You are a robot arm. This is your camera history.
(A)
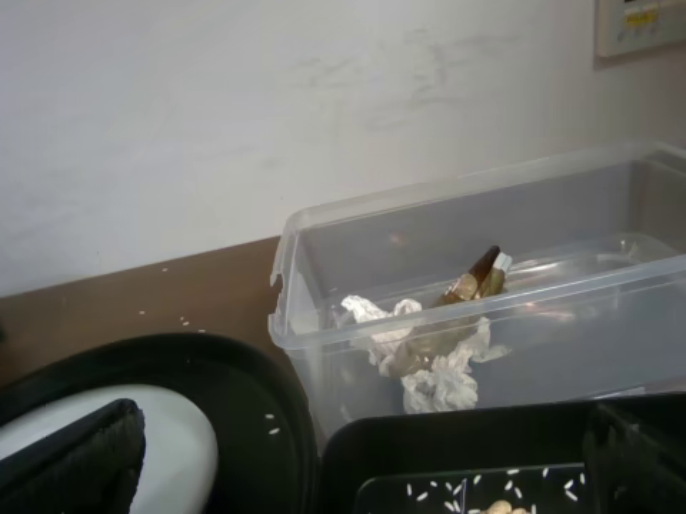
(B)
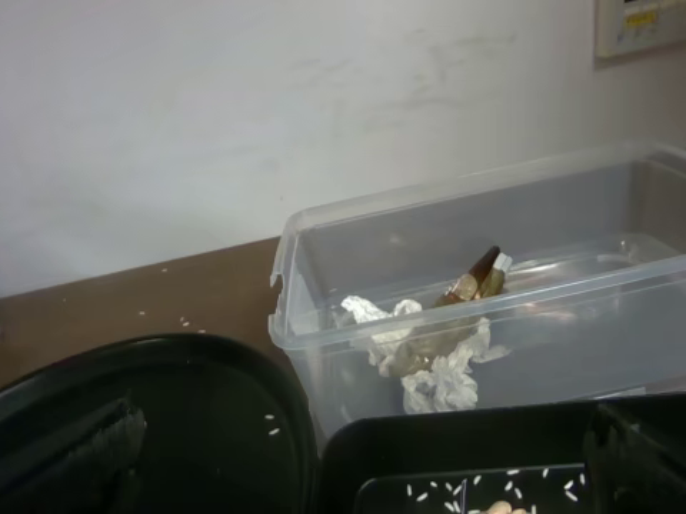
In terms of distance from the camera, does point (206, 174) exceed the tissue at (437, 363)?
Yep.
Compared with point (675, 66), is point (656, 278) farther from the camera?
Nope.
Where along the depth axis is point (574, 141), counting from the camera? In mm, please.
Around 603 mm.
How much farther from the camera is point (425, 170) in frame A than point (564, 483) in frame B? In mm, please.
366 mm.
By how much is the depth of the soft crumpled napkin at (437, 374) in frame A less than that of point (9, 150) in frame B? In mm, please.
310 mm.
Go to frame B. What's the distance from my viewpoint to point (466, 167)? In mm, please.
Around 612 mm.
